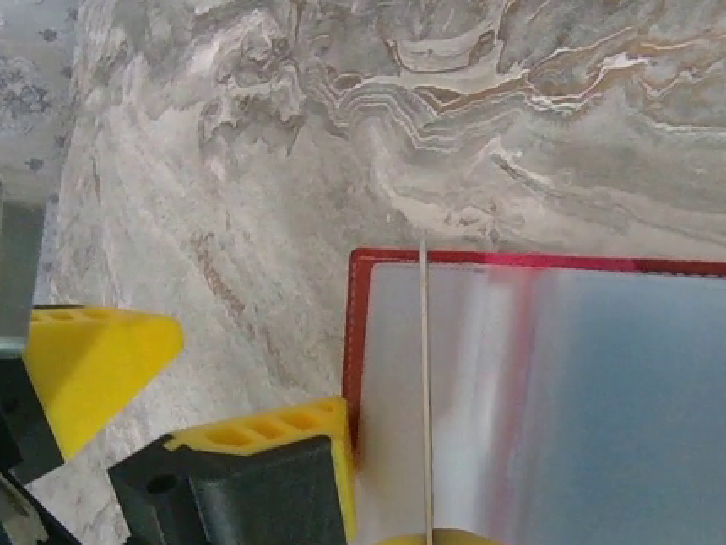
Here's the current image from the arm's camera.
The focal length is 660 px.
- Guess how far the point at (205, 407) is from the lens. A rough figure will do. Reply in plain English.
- Along the camera's viewing axis, the point at (205, 407) is 30cm out.
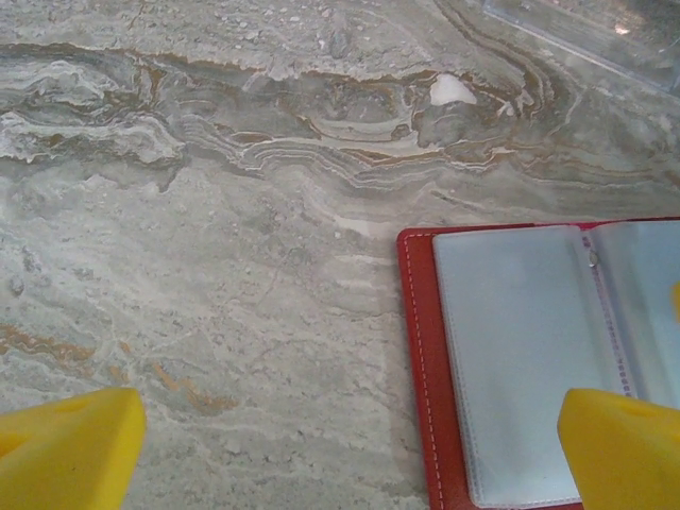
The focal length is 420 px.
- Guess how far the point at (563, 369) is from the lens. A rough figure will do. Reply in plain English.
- Along the camera's viewing axis, the point at (563, 369) is 15cm out.
